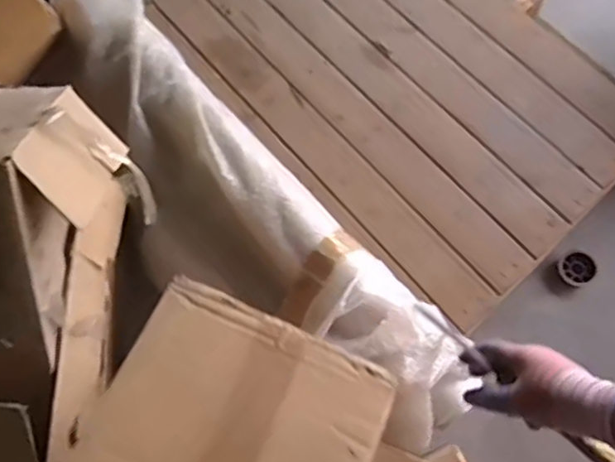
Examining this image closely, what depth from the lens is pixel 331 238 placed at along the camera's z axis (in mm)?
1185

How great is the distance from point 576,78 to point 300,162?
642 mm

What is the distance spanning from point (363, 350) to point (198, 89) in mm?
647

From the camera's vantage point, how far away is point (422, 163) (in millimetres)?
1362

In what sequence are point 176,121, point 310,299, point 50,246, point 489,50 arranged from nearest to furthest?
point 50,246 → point 310,299 → point 176,121 → point 489,50

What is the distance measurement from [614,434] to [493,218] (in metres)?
0.827

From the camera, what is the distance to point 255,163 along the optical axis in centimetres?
125.2

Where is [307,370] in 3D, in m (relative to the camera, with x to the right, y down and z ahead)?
(0.000, 0.164, 0.734)

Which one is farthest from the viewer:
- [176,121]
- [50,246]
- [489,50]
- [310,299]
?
[489,50]

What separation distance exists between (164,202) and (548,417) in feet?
2.989

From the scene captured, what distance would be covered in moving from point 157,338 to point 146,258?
1.904ft

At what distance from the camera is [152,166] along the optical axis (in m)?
1.288

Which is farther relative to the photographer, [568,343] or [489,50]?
[489,50]

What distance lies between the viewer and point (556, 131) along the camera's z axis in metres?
1.365

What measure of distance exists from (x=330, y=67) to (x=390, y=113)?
18.3 cm

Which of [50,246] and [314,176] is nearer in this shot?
[50,246]

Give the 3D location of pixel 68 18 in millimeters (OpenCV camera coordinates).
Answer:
(-526, -467, 1381)

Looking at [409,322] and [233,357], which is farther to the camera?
[409,322]

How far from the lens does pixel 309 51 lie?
148.3cm

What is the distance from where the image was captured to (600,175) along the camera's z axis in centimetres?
131.8

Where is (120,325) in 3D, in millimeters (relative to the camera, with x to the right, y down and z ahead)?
(-385, 195, 1283)

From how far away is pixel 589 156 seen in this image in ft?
4.386

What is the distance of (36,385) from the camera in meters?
1.011
